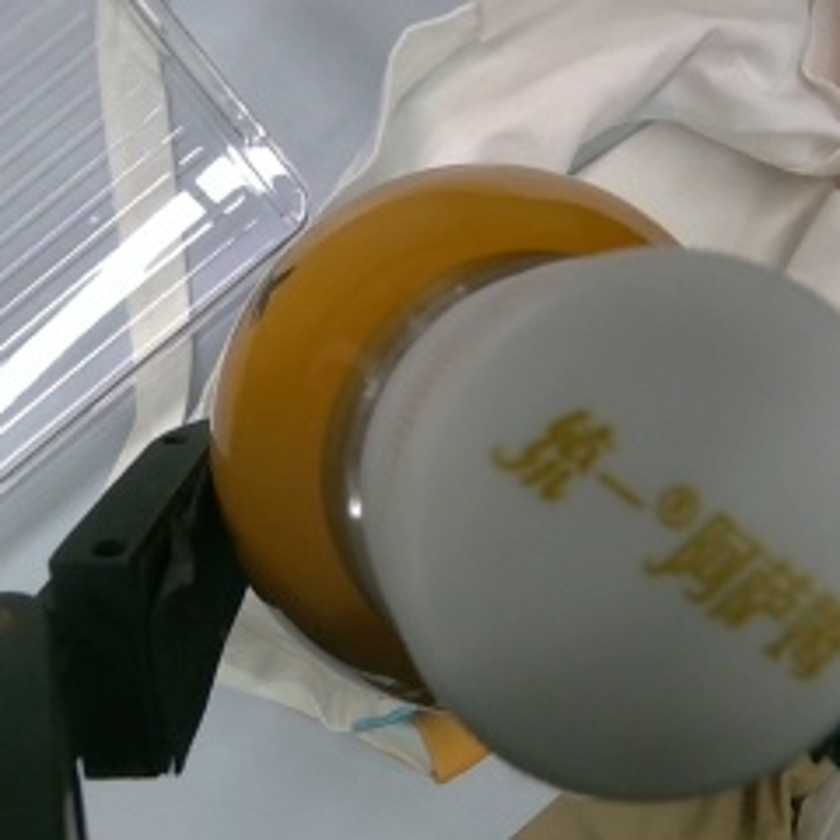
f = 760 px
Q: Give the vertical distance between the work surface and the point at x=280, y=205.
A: around 0 mm
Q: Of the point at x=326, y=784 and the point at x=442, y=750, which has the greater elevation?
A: the point at x=442, y=750
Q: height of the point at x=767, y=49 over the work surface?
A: around 53 mm
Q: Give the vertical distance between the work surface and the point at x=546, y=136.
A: around 69 mm
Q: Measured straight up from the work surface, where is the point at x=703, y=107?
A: around 40 mm
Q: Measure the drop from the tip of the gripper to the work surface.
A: around 195 mm
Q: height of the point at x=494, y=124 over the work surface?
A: around 66 mm
